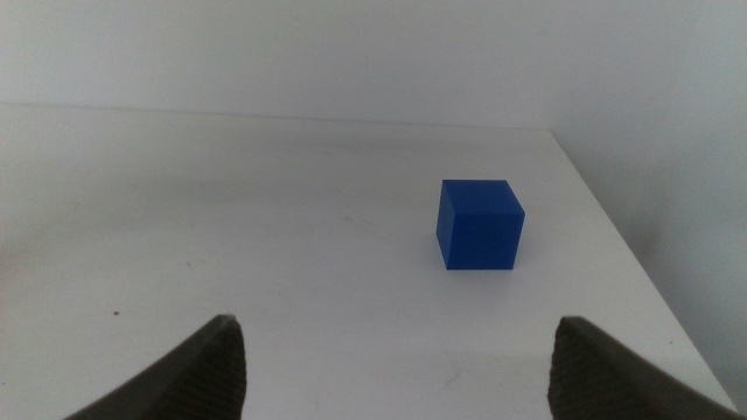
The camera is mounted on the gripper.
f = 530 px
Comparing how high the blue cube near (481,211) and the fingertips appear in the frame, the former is higher.
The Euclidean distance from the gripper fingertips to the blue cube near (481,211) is 0.272 meters.
